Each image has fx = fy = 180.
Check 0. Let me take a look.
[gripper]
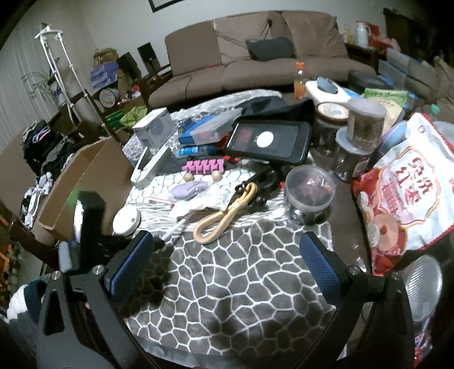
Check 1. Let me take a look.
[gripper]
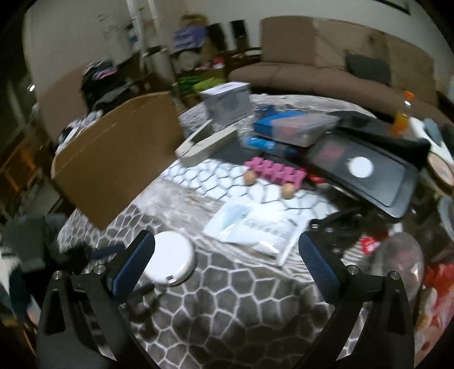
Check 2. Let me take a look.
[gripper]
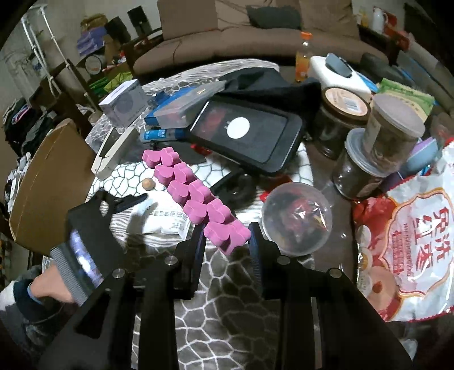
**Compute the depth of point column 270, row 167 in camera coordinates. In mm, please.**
214

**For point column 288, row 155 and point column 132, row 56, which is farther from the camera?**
point column 132, row 56

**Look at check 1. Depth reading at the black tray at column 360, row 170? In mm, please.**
199

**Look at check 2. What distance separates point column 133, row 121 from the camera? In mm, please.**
455

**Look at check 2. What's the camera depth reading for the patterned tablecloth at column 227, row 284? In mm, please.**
208

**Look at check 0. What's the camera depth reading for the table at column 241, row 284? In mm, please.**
240

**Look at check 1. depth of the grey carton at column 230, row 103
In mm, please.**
450

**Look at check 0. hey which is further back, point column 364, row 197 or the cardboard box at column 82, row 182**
cardboard box at column 82, row 182

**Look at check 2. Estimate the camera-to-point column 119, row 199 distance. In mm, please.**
205

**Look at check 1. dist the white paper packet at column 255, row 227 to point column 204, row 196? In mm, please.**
120

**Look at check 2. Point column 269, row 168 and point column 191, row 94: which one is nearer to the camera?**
point column 269, row 168

